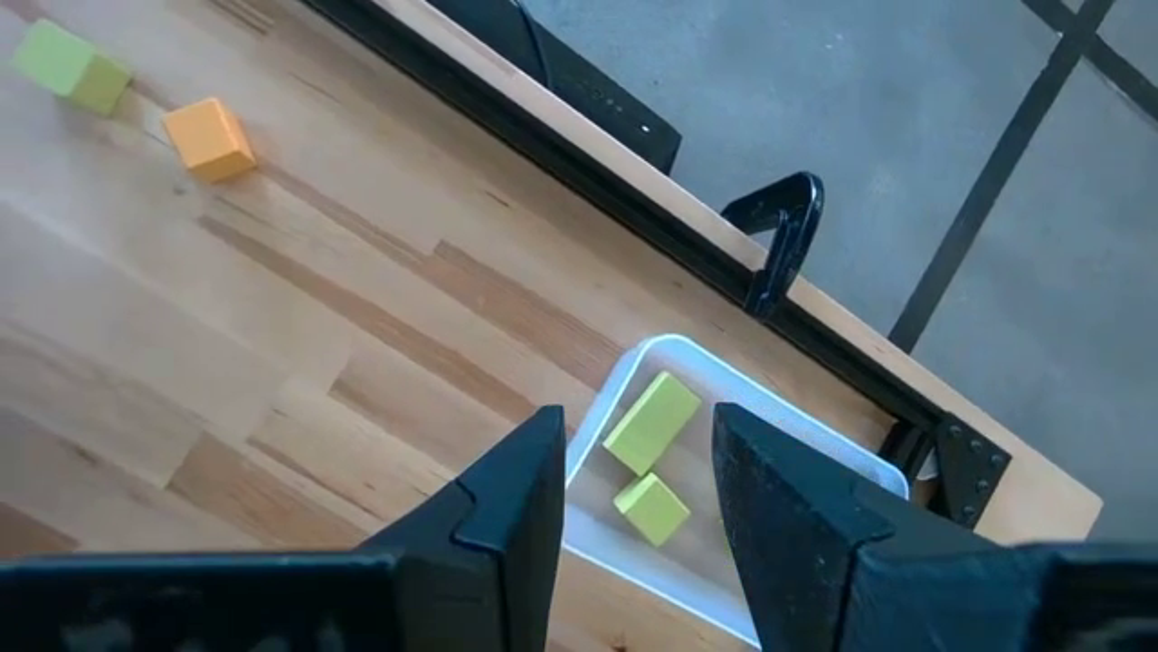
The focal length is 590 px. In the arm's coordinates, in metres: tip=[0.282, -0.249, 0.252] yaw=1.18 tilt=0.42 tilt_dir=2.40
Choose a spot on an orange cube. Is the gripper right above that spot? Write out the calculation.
Orange cube: at (203, 127)
Where the gripper would land: (542, 373)
Error right in the picture ≈ -0.183 m
Error up in the picture ≈ 0.131 m
Picture right, in the arm's axes = (cos(yaw), sin(yaw)) = (cos(1.18), sin(1.18)) = (0.381, 0.925)
Picture up, in the arm's axes = (-sin(yaw), cos(yaw)) = (-0.925, 0.381)
Move = error right * picture right + error up * picture up = -0.183 * (0.381, 0.925) + 0.131 * (-0.925, 0.381) = (-0.191, -0.119) m
Target = tip + move = (0.282, -0.249) + (-0.191, -0.119) = (0.091, -0.368) m
Length of the move = sqrt((-0.191)^2 + (-0.119)^2) = 0.225 m
Lined up (within 0.02 m)? 0.225 >= 0.02, so no
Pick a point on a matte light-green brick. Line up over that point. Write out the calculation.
Matte light-green brick: at (58, 60)
Where the gripper would land: (542, 373)
Error right in the picture ≈ -0.248 m
Error up in the picture ≈ 0.160 m
Picture right, in the arm's axes = (cos(yaw), sin(yaw)) = (cos(1.18), sin(1.18)) = (0.381, 0.925)
Picture up, in the arm's axes = (-sin(yaw), cos(yaw)) = (-0.925, 0.381)
Move = error right * picture right + error up * picture up = -0.248 * (0.381, 0.925) + 0.160 * (-0.925, 0.381) = (-0.242, -0.168) m
Target = tip + move = (0.282, -0.249) + (-0.242, -0.168) = (0.040, -0.417) m
Length of the move = sqrt((-0.242)^2 + (-0.168)^2) = 0.295 m
Lined up before the move (within 0.02 m)? 0.295 >= 0.02, so no
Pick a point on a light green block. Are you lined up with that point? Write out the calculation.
Light green block: at (654, 422)
Where the gripper would land: (542, 373)
Error right in the picture ≈ 0.068 m
Error up in the picture ≈ -0.031 m
Picture right, in the arm's axes = (cos(yaw), sin(yaw)) = (cos(1.18), sin(1.18)) = (0.381, 0.925)
Picture up, in the arm's axes = (-sin(yaw), cos(yaw)) = (-0.925, 0.381)
Move = error right * picture right + error up * picture up = 0.068 * (0.381, 0.925) + (-0.031) * (-0.925, 0.381) = (0.055, 0.051) m
Target = tip + move = (0.282, -0.249) + (0.055, 0.051) = (0.337, -0.198) m
Length of the move = sqrt(0.055^2 + 0.051^2) = 0.075 m
Lined up (within 0.02 m)? 0.075 >= 0.02, so no
